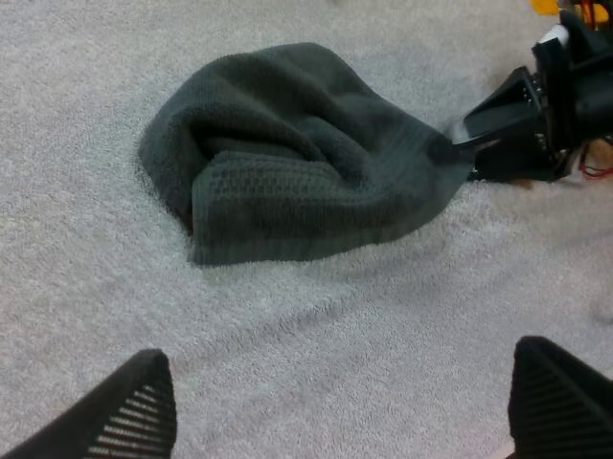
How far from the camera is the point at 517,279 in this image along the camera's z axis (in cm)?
48.3

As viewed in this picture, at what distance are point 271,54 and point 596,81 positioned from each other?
0.791 ft

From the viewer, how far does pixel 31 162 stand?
15.39 inches

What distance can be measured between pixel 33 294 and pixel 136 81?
18.6 cm

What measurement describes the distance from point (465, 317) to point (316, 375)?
0.133 metres

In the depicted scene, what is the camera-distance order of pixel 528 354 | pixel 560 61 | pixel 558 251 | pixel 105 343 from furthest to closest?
pixel 558 251
pixel 560 61
pixel 105 343
pixel 528 354

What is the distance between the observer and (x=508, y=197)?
52.5cm

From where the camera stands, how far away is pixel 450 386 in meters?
0.415

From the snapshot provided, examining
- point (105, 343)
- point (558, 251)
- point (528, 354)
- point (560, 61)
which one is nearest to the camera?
point (528, 354)

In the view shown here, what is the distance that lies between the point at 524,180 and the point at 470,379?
212 mm

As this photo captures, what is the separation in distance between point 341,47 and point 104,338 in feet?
1.126

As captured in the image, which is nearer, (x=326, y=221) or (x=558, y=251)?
(x=326, y=221)

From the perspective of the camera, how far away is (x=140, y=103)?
1.452ft

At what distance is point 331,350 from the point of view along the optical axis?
398mm

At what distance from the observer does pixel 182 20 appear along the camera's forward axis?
0.497m

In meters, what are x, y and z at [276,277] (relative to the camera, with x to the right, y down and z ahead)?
(-0.030, 0.027, 0.410)

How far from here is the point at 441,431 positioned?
1.300ft

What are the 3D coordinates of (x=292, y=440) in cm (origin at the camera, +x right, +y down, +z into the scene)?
(-1.6, 12.4, 36.0)

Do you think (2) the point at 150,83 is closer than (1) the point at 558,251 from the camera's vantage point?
Yes

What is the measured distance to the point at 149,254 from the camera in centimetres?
38.7

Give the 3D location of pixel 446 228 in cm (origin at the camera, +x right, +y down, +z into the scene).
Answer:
(10.5, -1.0, 48.3)

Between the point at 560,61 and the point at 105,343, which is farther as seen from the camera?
the point at 560,61

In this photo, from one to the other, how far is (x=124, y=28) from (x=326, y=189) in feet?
0.700
